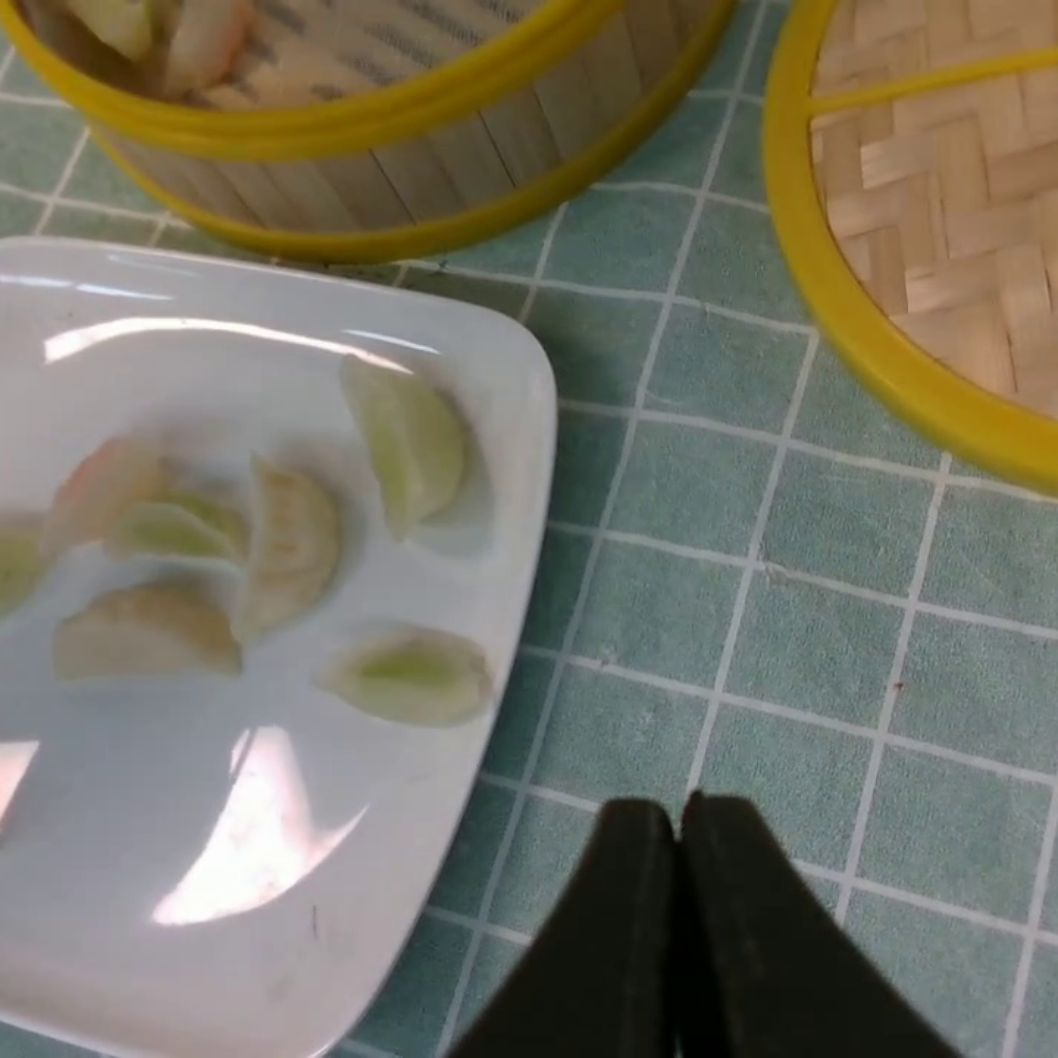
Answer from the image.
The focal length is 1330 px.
1. Estimate the physical length of the pale dumpling seen at <149, 629> from the picture.
Best guess, 55 millimeters.
2. For a two-finger grasp, how wide is the pale dumpling seen at <149, 629>?
About 28 millimeters across.
3. How far is the pale dumpling seen at <149, 629> located from the plate seen at <181, 916>?
Approximately 85 millimeters.
